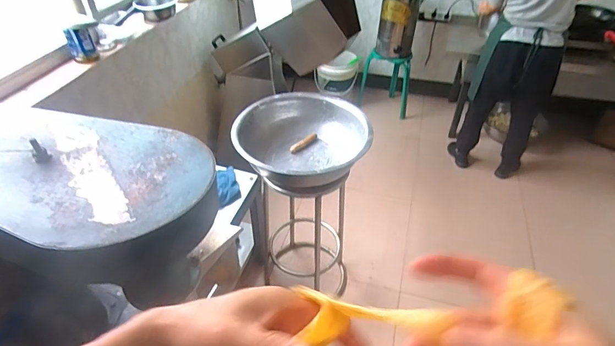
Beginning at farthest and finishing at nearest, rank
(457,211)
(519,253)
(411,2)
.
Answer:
(411,2)
(457,211)
(519,253)

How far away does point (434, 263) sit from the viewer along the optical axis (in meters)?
0.258

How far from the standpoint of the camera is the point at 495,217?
7.195ft

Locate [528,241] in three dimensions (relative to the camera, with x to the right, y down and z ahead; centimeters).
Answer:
(118.3, 36.3, 204.9)

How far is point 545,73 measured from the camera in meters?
1.996

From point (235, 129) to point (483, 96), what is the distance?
152.8cm

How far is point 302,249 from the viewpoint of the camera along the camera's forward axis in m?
1.834

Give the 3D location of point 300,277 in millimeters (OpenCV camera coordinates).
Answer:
(-31, 435, 1602)

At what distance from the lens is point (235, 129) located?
1228 millimetres

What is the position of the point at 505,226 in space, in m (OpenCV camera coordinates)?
(1.106, 0.299, 2.140)

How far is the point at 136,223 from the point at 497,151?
8.017ft

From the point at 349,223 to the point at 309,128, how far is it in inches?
30.85

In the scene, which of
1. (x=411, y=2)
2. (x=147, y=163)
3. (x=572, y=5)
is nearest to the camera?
(x=147, y=163)

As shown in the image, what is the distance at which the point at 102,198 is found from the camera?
20.50 inches

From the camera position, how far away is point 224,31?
6.703 ft

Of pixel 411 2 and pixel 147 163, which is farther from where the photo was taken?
pixel 411 2

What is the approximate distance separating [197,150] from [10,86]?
3.072 ft

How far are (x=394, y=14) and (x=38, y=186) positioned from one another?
7.712ft

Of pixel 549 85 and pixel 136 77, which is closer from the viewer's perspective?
pixel 136 77

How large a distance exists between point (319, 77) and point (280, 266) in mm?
1557

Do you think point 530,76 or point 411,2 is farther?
point 411,2

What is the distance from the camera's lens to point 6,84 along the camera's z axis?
3.855ft

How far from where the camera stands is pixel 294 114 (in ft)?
4.484
